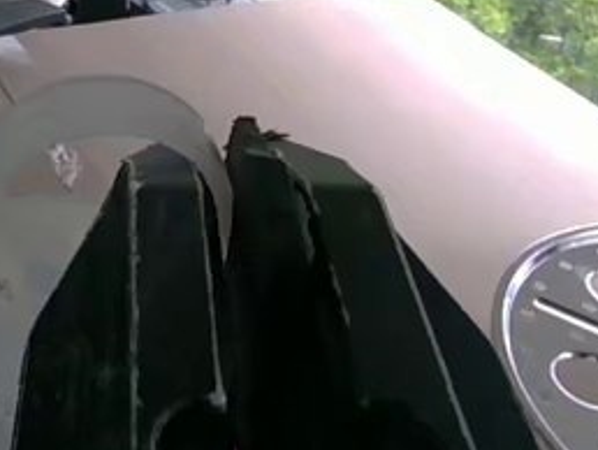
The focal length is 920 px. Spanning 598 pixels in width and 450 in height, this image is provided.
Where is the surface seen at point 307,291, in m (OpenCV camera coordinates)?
(0.000, 0.005, 0.075)

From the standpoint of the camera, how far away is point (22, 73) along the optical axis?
573 millimetres

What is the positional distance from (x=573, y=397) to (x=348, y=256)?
0.353m

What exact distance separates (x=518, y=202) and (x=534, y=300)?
0.085 m

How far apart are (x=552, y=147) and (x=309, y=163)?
0.519m

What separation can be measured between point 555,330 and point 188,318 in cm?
39.0

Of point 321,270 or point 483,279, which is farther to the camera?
point 483,279

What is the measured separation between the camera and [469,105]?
0.614 metres

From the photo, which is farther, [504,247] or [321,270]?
[504,247]

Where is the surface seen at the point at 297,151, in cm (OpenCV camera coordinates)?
(0.0, -0.7, 8.7)

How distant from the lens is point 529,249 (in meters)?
0.479

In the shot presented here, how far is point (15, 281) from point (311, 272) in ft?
0.148

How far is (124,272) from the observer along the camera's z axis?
68mm

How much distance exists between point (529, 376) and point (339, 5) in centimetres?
39.0

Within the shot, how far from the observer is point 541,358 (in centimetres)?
42.1

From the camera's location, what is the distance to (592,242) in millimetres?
496

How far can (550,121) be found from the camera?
1.992 ft

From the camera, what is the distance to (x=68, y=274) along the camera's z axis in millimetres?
70

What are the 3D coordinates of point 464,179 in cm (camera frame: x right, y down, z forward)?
(8.9, -2.6, 53.8)

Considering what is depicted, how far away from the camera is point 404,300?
0.072 m
